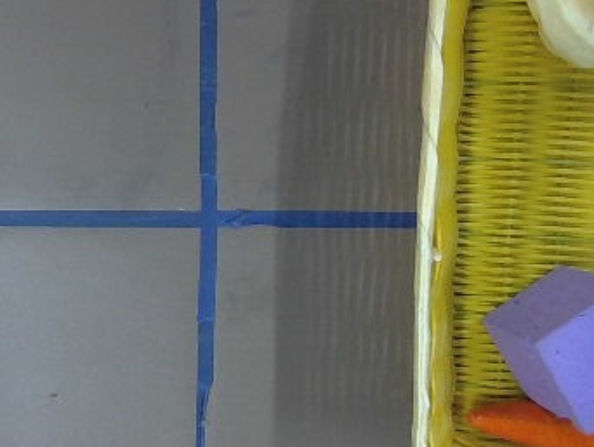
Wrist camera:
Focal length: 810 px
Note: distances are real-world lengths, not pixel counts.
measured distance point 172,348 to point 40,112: 16.2 cm
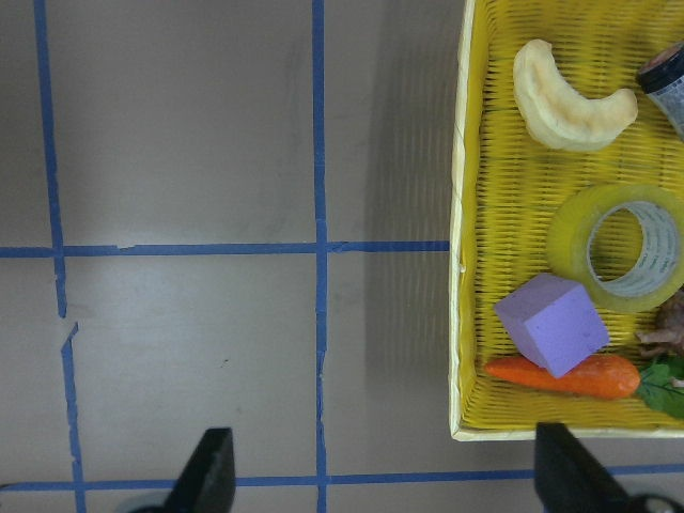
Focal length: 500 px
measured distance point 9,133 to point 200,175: 17.5 cm
